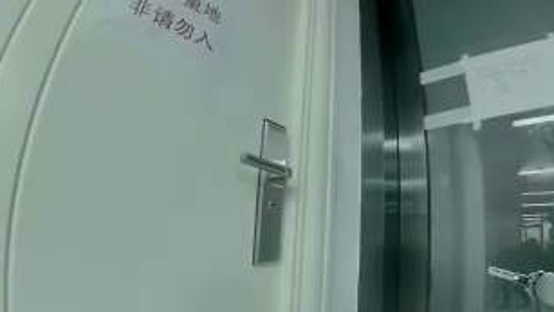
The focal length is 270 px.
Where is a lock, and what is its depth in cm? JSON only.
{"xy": [267, 215], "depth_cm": 59.4}
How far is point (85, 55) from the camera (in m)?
0.334
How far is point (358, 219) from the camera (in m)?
0.822
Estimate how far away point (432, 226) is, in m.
0.825
